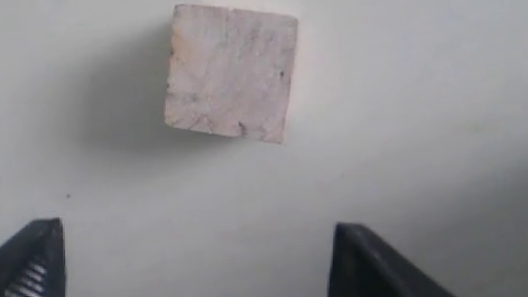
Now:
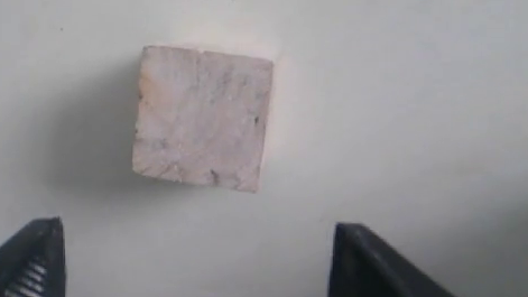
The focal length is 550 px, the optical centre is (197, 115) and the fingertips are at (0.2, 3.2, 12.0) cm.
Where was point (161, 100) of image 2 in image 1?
[192, 56]
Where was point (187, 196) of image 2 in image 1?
[216, 147]
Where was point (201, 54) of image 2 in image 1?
[230, 12]
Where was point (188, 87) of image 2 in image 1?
[217, 44]
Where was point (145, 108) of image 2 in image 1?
[176, 63]
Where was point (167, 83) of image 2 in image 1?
[197, 40]
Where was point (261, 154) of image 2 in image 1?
[286, 107]
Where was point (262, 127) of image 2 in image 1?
[288, 81]
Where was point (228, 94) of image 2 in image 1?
[255, 50]
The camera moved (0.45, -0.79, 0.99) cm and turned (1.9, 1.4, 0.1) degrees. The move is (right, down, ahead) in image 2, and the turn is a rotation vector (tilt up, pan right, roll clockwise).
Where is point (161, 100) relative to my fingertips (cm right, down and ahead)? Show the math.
In image 1: (192, 56)
Lens distortion: small
Without the rotation = (192, 56) rotated by (-1.9, -1.4, -0.1) degrees = (179, 74)
Shift in y = 74 − 100 = -26 px
Pixels from centre = 74 − 115 = -41 px
Depth = (focal length × move down − pixels from centre × move ahead) ÷ shift = (550 × (-0.79) − (-41) × 0.99) ÷ (-26) = (-434.5 − (-40.59)) ÷ (-26) = -393.91 ÷ (-26) = 15.2 cm
Right of the camera = (x − centre x) × depth ÷ focal length = (161 − 197) × 15.2 ÷ 550 = -1.0 cm
Down from the camera = (y − centre y) × depth ÷ focal length = (100 − 115) × 15.2 ÷ 550 = -0.4 cm
From the fingertips = (right, down, depth) − fingertips = (-1.0, -0.4, 15.2) − (0.2, 3.2, 12.0) = (-1.2, -3.6, 3.2) cm
Between the fingers? no
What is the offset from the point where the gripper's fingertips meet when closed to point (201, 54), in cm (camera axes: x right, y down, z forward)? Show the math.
In image 1: (230, 12)
Lens distortion: small
Without the rotation = (230, 12) rotated by (-1.9, -1.4, -0.1) degrees = (216, 31)
Shift in y = 31 − 54 = -23 px
Pixels from centre = 31 − 115 = -84 px
Depth = (focal length × move down − pixels from centre × move ahead) ÷ shift = (550 × (-0.79) − (-84) × 0.99) ÷ (-23) = (-434.5 − (-83.16)) ÷ (-23) = -351.34 ÷ (-23) = 15.3 cm
Right of the camera = (x − centre x) × depth ÷ focal length = (201 − 197) × 15.3 ÷ 550 = 0.1 cm
Down from the camera = (y − centre y) × depth ÷ focal length = (54 − 115) × 15.3 ÷ 550 = -1.7 cm
From the fingertips = (right, down, depth) − fingertips = (0.1, -1.7, 15.3) − (0.2, 3.2, 12.0) = (-0.1, -4.9, 3.3) cm
Between the fingers? no
